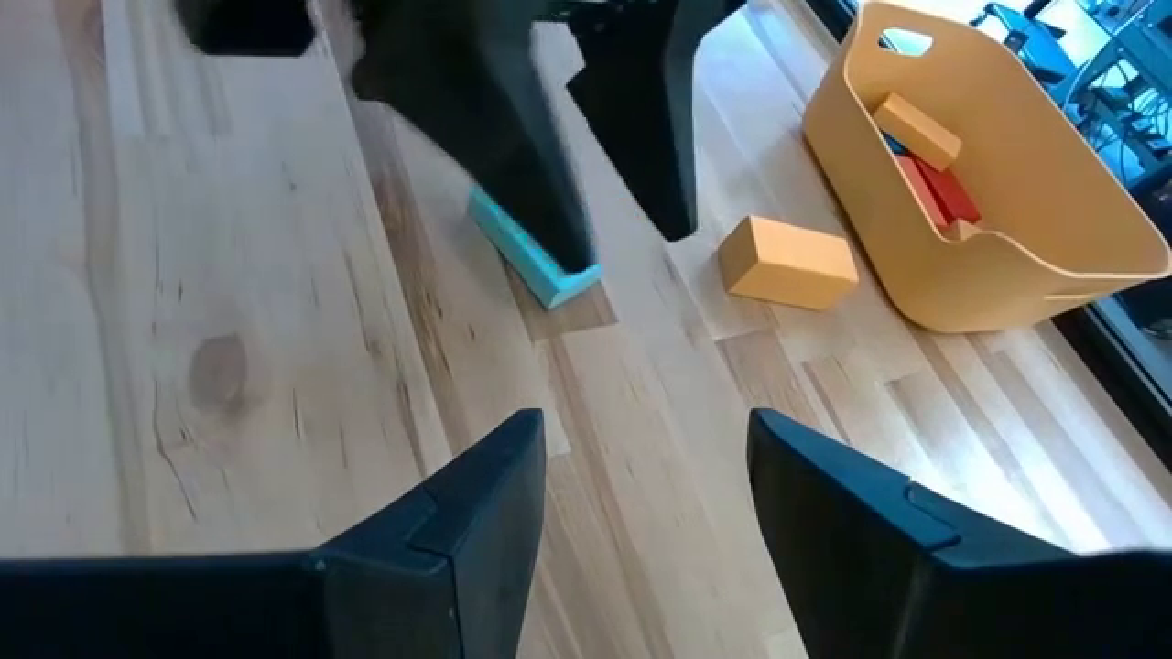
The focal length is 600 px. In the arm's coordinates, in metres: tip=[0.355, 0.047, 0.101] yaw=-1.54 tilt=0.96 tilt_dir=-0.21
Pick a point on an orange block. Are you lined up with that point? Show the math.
Orange block: at (788, 260)
Where the gripper would land, going straight down: (520, 558)
Error right in the picture ≈ 0.114 m
Error up in the picture ≈ 0.139 m
Picture right, in the arm's axes = (cos(yaw), sin(yaw)) = (cos(-1.54), sin(-1.54)) = (0.031, -1.000)
Picture up, in the arm's axes = (-sin(yaw), cos(yaw)) = (1.000, 0.031)
Move = error right × picture right + error up × picture up = 0.114 × (0.031, -1.000) + 0.139 × (1.000, 0.031) = (0.143, -0.110) m
Target = tip + move = (0.355, 0.047) + (0.143, -0.110) = (0.498, -0.063) m
Length of the move = √(0.143² + (-0.110)²) = 0.180 m
Lined up (within 0.02 m)? 0.180 ≥ 0.02, so no
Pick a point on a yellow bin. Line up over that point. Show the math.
Yellow bin: at (1026, 218)
Where the gripper would land, going straight down: (520, 558)
Error right in the picture ≈ 0.310 m
Error up in the picture ≈ 0.224 m
Picture right, in the arm's axes = (cos(yaw), sin(yaw)) = (cos(-1.54), sin(-1.54)) = (0.031, -1.000)
Picture up, in the arm's axes = (-sin(yaw), cos(yaw)) = (1.000, 0.031)
Move = error right × picture right + error up × picture up = 0.310 × (0.031, -1.000) + 0.224 × (1.000, 0.031) = (0.234, -0.303) m
Target = tip + move = (0.355, 0.047) + (0.234, -0.303) = (0.589, -0.256) m
Length of the move = √(0.234² + (-0.303)²) = 0.383 m
Lined up already (within 0.02 m)? 0.383 ≥ 0.02, so no
